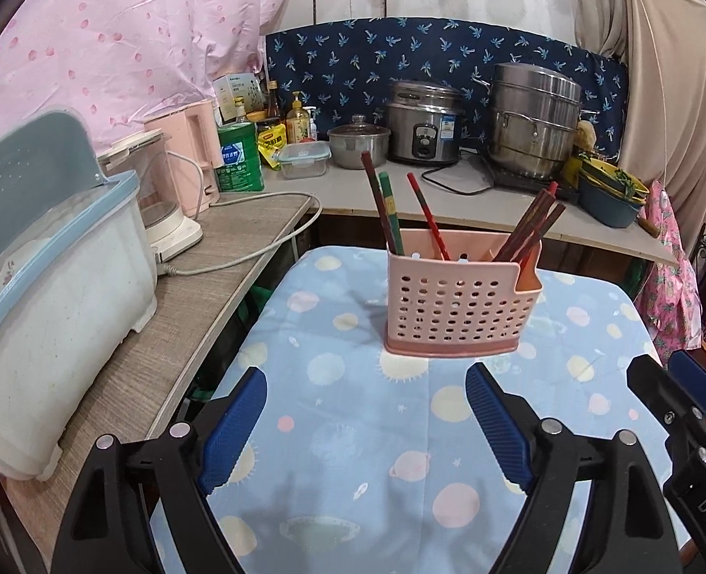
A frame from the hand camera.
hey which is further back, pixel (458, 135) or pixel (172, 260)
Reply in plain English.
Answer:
Comparing pixel (458, 135) with pixel (172, 260), the object at greater depth is pixel (458, 135).
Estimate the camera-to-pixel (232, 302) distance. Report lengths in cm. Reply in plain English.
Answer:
In this image, the depth of pixel (232, 302) is roughly 37 centimeters.
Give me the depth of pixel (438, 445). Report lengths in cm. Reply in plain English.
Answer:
Pixel (438, 445) sits 27 centimeters from the camera.
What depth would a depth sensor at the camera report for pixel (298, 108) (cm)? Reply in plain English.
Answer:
The depth of pixel (298, 108) is 88 centimeters.
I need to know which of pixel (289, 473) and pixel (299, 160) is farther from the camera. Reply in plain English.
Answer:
Looking at pixel (289, 473) and pixel (299, 160), the one further back is pixel (299, 160).
